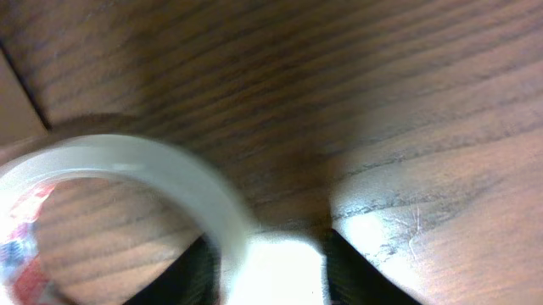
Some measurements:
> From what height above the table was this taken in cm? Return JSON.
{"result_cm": 8.1}
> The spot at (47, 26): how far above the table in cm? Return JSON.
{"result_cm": 0.0}
